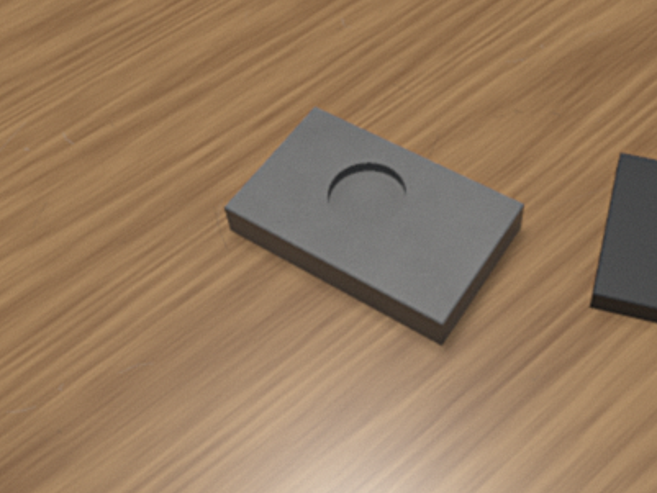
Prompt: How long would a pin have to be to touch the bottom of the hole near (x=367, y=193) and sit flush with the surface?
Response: 0.5 cm

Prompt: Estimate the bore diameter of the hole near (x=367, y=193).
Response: 3.0 cm

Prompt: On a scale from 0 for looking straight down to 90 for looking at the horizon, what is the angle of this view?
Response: 34°

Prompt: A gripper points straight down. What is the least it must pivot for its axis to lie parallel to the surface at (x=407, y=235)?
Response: 90°

